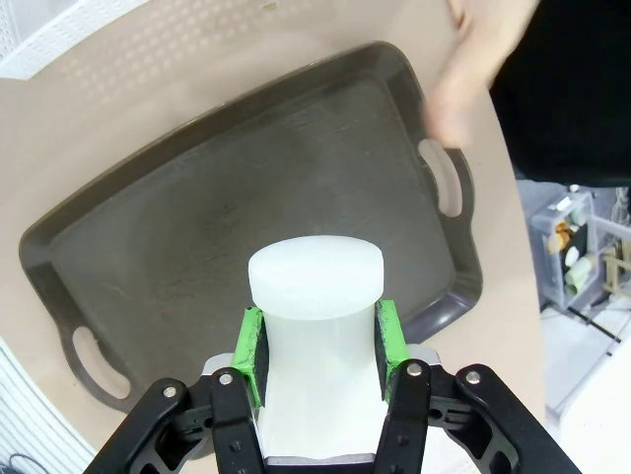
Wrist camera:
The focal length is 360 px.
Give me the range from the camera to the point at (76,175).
26.1 centimetres
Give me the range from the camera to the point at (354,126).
30.7 centimetres
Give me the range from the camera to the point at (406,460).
7.0 centimetres
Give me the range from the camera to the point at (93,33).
23.1 centimetres
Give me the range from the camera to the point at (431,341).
39.5 centimetres
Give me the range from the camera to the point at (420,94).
28.9 centimetres
